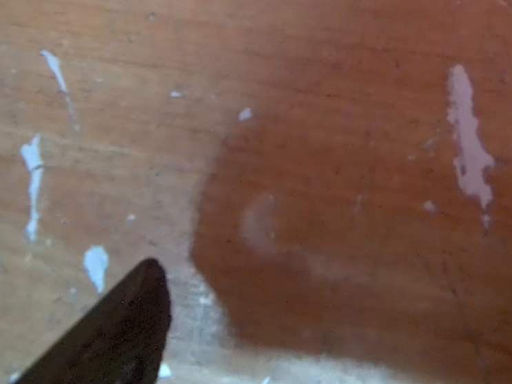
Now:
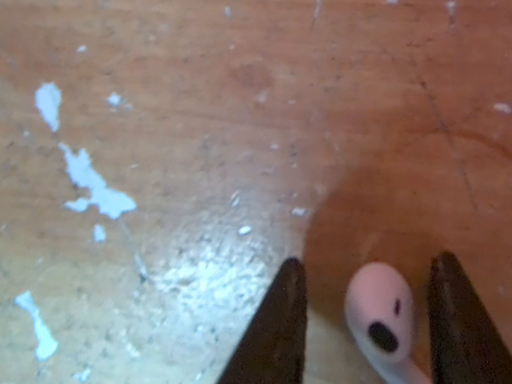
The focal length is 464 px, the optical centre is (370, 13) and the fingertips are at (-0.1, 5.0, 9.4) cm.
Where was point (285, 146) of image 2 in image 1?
[316, 335]
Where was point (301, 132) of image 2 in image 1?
[333, 323]
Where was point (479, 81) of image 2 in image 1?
[509, 295]
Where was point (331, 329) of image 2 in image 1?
out of view
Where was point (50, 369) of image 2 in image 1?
out of view
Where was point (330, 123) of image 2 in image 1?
[361, 318]
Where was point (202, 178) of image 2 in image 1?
[235, 355]
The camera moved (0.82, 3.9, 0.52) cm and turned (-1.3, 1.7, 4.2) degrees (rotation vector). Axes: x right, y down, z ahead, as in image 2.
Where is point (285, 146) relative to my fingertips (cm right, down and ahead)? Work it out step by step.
Match in image 1: (316, 335)
Lens distortion: small
With the camera's turn undone = (316, 335) rotated by (1.3, -1.7, -4.2) degrees = (326, 324)
Disparity in y = 324 - 146 = 178 px
Pixels from centre = 324 - 13 = 311 px
Depth = (focal length * move down - pixels from centre * move ahead) / disparity = (464 * 3.9 - 311 * 0.52) / 178 = (1809.6 - 161.72) / 178 = 1647.88 / 178 = 9.3 cm
Right of the camera ≈ -1.7 cm
Down from the camera ≈ 2.5 cm
From the fingertips = (right, down, depth) - fingertips = (-1.7, 2.5, 9.3) - (-0.1, 5.0, 9.4) = (-1.6, -2.5, -0.1) cm
Between the fingers? no
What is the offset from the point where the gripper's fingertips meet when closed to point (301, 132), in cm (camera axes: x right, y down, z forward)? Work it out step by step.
Match in image 1: (333, 323)
Lens distortion: small
With the camera's turn undone = (333, 323) rotated by (1.3, -1.7, -4.2) degrees = (342, 311)
Disparity in y = 311 - 132 = 179 px
Pixels from centre = 311 - 13 = 298 px
Depth = (focal length * move down - pixels from centre * move ahead) / disparity = (464 * 3.9 - 298 * 0.52) / 179 = (1809.6 - 154.96) / 179 = 1654.64 / 179 = 9.2 cm
Right of the camera ≈ -1.4 cm
Down from the camera ≈ 2.2 cm
From the fingertips = (right, down, depth) - fingertips = (-1.4, 2.2, 9.2) - (-0.1, 5.0, 9.4) = (-1.3, -2.8, -0.2) cm
Between the fingers? no
